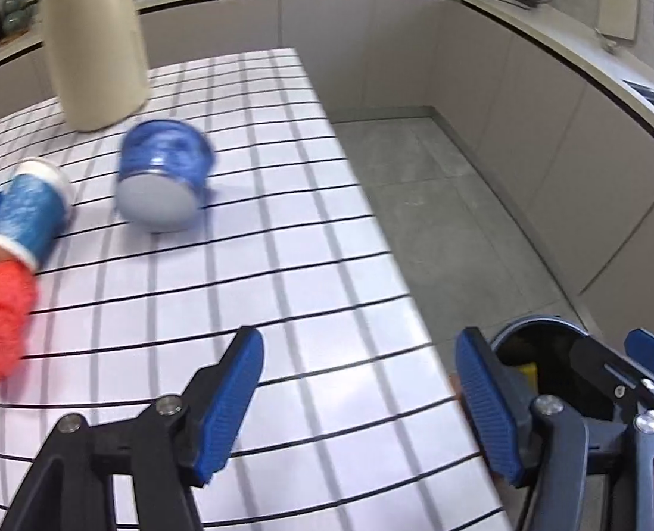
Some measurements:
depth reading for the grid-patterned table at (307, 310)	23.2 cm.
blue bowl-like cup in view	Yes.
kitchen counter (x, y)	(545, 24)
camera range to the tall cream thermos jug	26.4 cm.
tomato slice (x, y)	No tomato slice visible.
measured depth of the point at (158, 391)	19.4 cm.
